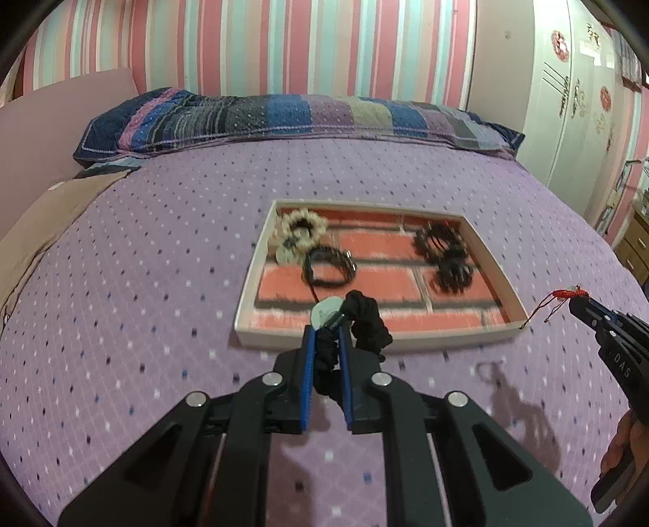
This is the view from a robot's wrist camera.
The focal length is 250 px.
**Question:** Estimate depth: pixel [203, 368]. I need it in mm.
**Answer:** 209

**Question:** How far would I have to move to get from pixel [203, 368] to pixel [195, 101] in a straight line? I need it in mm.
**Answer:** 1367

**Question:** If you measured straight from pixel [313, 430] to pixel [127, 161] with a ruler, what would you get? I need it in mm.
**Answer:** 1077

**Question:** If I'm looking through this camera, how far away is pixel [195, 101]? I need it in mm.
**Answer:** 982

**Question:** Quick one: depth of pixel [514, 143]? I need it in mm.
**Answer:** 952

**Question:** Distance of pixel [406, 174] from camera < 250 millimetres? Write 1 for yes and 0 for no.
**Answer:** 0

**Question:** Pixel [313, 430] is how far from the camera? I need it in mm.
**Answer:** 176

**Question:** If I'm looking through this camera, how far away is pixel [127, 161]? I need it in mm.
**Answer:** 692

